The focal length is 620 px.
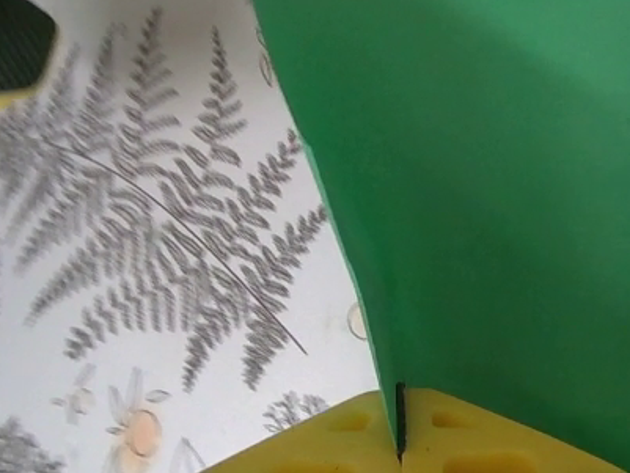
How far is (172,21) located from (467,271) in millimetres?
125

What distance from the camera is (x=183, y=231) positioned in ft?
0.547

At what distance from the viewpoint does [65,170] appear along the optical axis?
0.201 meters

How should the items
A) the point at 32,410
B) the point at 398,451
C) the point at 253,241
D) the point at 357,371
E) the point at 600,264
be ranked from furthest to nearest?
the point at 32,410 > the point at 253,241 > the point at 357,371 > the point at 600,264 > the point at 398,451

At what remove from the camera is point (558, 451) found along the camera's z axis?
2.73 inches

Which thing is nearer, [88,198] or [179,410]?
[179,410]

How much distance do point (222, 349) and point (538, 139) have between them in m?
0.087

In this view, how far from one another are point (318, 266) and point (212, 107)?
0.193 feet

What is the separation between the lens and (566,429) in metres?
0.102

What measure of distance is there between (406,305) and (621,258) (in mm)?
40

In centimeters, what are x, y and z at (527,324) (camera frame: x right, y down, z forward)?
(3.8, 1.6, 10.8)

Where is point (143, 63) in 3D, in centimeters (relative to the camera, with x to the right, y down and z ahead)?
(-5.2, -5.3, 19.1)

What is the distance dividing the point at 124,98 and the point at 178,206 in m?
0.046

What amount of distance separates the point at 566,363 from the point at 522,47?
0.202ft

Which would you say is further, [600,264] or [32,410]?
[32,410]

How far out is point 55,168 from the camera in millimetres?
204

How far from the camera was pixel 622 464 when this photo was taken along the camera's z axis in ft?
0.322

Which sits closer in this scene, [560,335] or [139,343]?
[560,335]

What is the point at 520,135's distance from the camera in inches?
4.50

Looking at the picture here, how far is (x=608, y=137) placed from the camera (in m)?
0.106

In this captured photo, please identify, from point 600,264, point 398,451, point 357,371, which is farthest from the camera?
point 357,371

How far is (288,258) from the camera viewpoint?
14.6cm

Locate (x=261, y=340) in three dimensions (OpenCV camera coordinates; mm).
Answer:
(-12, 24, 145)
